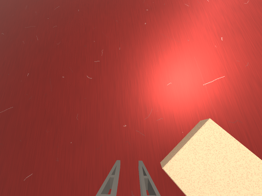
<question>Which is farther away in this picture, the box located at <213, 164> or the point at <26, 157>?</question>
<answer>the point at <26, 157></answer>
<question>Distance of the point at <81, 84> from the lens?</question>
<answer>It's roughly 20 cm from the lens.</answer>
<question>What depth would a depth sensor at the camera report for the point at <2, 31>?</question>
<answer>The depth is 28 cm.</answer>
<question>How far does the camera sit from the point at <132, 30>?</question>
<answer>It's 21 cm away.</answer>
<question>Compared to the point at <86, 184>, how much farther from the lens is the point at <69, 92>?</question>
<answer>Something like 5 cm.</answer>
<question>How far is the point at <140, 72> from where the picture was taken?</question>
<answer>Estimated at 18 cm.</answer>
<question>Estimate the real-world distance between the point at <2, 31> and the box located at <213, 164>.</question>
<answer>Roughly 50 cm in a straight line.</answer>
